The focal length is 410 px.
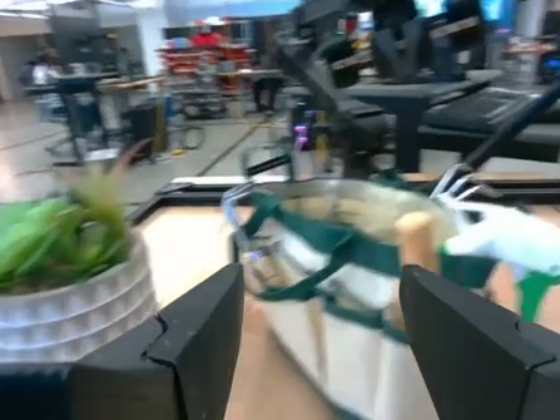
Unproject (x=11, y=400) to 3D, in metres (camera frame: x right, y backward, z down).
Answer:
(-0.024, -0.036, 0.017)

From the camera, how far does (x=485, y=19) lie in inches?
18.11

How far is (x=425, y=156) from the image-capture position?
3.222 ft

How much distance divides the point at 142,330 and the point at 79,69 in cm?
429.7

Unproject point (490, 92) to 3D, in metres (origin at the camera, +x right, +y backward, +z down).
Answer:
(0.603, -1.144, -0.337)

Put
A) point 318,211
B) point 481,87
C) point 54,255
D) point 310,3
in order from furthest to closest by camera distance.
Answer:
point 481,87 → point 310,3 → point 318,211 → point 54,255

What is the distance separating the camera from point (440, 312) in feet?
0.27

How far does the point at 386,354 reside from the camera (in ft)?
0.78

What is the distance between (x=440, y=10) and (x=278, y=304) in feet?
1.28

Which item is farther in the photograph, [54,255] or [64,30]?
[64,30]

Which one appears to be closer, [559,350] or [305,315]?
[559,350]

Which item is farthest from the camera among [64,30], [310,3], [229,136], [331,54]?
[229,136]

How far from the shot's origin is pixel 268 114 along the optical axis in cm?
546.1

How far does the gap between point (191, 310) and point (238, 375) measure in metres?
0.30

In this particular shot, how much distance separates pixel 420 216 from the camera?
20.9 cm

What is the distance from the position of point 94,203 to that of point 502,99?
107.6 cm

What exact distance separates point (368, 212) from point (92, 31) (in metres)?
4.12

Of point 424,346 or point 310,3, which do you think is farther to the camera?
point 310,3

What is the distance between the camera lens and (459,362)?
76 millimetres

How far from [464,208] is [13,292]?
299 mm

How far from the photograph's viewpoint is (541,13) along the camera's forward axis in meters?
4.12

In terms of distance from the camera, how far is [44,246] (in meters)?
0.27

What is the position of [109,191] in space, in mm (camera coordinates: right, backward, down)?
(-135, -323, -15)
